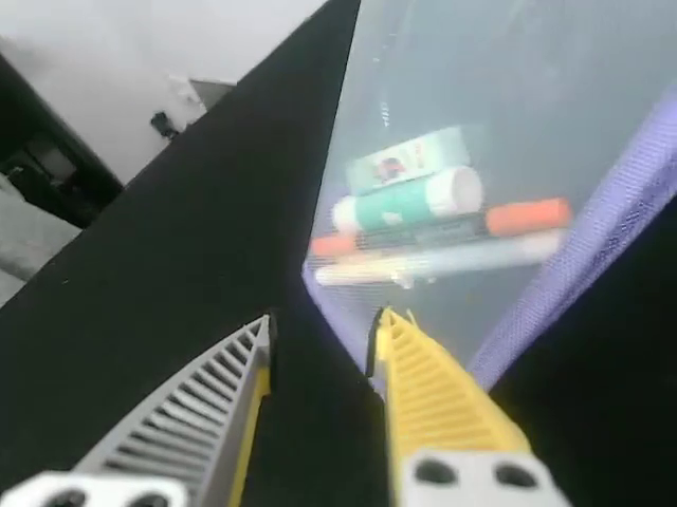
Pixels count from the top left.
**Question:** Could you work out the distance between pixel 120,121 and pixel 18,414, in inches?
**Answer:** Around 37.5 inches.

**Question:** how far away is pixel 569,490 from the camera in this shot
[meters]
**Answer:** Around 0.189 meters.

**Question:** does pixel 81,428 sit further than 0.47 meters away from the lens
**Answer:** No.

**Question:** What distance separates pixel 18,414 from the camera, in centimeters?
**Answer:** Around 34.3 centimeters.

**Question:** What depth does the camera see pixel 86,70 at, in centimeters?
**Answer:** Around 104.1 centimeters.

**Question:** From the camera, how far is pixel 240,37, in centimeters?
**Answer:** Around 88.5 centimeters.

